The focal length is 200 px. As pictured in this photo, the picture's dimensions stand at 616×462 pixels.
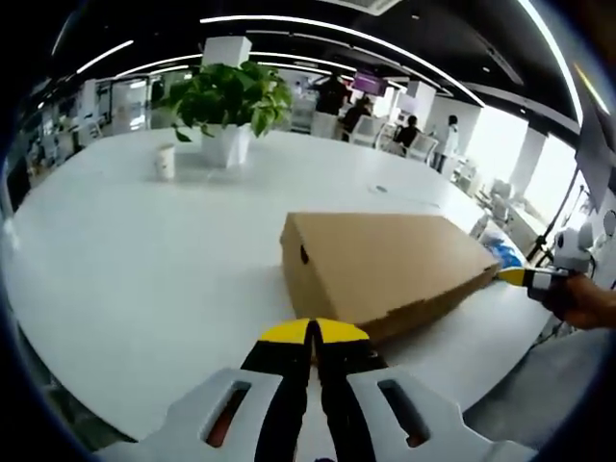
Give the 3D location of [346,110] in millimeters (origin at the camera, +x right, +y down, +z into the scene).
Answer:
(476, -1836, 2726)

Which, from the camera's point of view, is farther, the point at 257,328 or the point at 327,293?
the point at 257,328

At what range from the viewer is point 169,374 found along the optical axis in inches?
5.08

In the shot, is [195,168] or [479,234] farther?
[195,168]

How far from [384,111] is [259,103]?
450.5cm

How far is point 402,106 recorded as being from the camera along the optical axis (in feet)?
10.298

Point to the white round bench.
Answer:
[135, 260]

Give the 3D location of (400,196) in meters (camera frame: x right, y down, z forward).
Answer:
(0.271, -0.104, 0.599)

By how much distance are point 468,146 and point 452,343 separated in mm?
5629

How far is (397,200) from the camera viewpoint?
1.858 feet

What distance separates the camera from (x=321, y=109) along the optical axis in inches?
99.36

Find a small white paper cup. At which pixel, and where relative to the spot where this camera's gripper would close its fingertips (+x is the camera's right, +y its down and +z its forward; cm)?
[167,161], offset (-36.0, -21.9, 26.1)

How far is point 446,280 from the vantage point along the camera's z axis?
6.79 inches

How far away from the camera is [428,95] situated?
466.4cm

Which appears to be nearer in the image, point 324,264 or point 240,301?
point 324,264

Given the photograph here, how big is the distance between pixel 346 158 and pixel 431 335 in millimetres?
719

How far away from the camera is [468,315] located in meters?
0.268

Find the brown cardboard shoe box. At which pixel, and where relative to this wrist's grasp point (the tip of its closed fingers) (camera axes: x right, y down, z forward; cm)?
[385, 265], offset (6.6, -1.9, 5.0)

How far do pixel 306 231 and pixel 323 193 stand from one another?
1.009ft

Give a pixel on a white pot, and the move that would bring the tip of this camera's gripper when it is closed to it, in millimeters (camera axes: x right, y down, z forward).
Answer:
[226,147], offset (-231, -267, 348)

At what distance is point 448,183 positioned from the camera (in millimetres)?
981
